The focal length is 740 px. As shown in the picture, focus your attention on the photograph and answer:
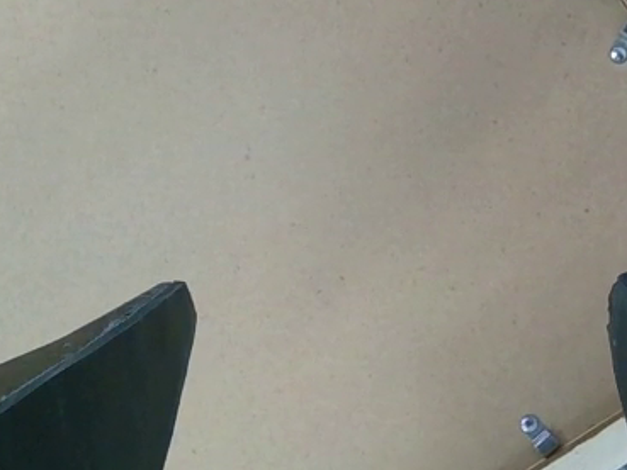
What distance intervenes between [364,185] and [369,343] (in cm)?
6.3

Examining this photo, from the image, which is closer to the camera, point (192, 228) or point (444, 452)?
point (444, 452)

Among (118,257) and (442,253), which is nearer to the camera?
(442,253)

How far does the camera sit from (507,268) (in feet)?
0.92

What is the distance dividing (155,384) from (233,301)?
0.567 feet

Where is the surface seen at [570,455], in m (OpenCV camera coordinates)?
(0.095, 0.081, 0.262)

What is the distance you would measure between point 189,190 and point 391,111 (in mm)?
88

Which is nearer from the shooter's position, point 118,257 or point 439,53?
point 439,53

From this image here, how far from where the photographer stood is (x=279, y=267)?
300mm

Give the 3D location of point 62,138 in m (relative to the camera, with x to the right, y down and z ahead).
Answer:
(-0.101, -0.040, 0.313)

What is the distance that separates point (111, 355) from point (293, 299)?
0.615 feet

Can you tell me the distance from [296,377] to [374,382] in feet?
0.10

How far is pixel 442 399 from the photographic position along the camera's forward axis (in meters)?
0.29

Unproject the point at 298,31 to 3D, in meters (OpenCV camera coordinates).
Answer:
(-0.005, -0.082, 0.294)

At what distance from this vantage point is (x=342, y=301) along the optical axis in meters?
0.29

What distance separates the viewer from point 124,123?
30.8 cm

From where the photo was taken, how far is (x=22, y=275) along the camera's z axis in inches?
12.56

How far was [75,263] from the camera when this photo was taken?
0.32m

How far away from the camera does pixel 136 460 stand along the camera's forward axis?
124 millimetres

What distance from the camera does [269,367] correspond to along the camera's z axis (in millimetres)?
302
